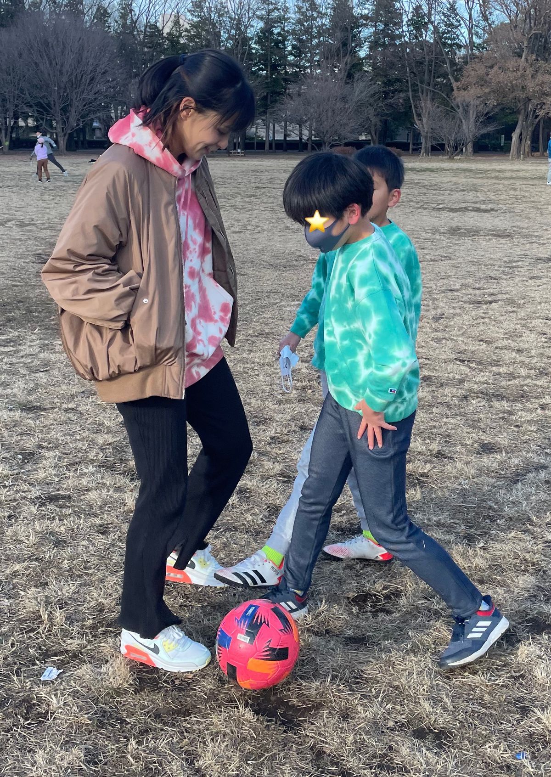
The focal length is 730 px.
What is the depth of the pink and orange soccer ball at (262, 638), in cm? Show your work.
Endpoints: (257, 599), (257, 689)
True span ≈ 29.0 cm
Span in the image = 689 − 599 = 90 px
Depth = focal length × true span / span in the image = 730 × 29.0 / 90 = 235.2 cm
